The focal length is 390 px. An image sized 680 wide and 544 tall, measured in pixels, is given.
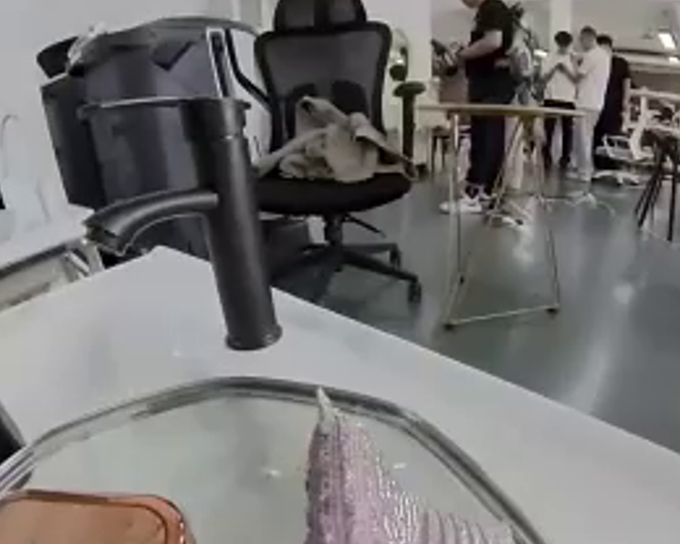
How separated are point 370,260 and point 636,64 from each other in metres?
5.01

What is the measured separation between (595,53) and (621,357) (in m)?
3.74

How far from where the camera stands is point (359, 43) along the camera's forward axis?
1.48 m

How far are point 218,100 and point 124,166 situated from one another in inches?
55.32

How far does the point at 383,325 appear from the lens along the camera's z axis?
4.194 feet

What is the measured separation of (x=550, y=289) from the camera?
4.696 ft

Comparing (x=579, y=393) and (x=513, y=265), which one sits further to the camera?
(x=513, y=265)

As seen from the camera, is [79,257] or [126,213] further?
[79,257]

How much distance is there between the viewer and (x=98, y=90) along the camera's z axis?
1368 mm

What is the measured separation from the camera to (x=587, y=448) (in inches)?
6.39

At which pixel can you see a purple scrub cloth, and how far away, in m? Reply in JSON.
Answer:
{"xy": [323, 540], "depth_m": 0.074}

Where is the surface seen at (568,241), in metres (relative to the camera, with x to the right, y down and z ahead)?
(1.211, -0.199, 1.927)

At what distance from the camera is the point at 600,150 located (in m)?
3.77

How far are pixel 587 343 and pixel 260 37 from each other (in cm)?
163.2

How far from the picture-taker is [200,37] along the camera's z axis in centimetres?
131.9

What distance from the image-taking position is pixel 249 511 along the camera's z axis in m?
0.17

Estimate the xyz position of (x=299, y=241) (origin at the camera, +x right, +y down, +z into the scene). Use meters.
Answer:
(-0.187, -0.141, 1.847)

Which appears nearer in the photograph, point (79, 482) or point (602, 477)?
point (602, 477)
